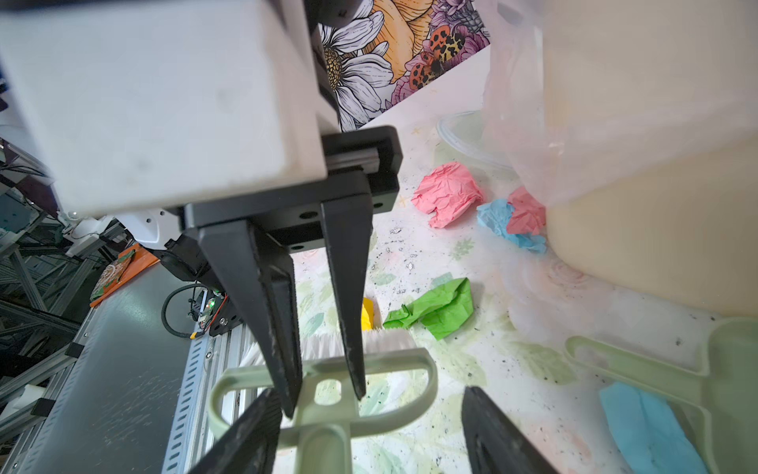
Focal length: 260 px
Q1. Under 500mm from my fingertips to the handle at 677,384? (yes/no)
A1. Yes

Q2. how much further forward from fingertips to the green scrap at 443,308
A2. Approx. 6.7in.

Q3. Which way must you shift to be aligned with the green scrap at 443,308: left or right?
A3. Pretty sure it's right.

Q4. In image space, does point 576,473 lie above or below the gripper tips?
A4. Point 576,473 appears below the gripper tips in the photo.

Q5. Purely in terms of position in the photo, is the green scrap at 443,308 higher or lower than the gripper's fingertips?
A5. The green scrap at 443,308 is higher in the photo.

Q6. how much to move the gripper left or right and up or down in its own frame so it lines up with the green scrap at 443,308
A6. Move the gripper 3.2in to the right and 3.8in down.

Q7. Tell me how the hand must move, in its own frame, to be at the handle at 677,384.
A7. In the end effector's own frame, reaching the handle at 677,384 takes a move of 8.3in to the right, 2.7in down and 2.3in forward.

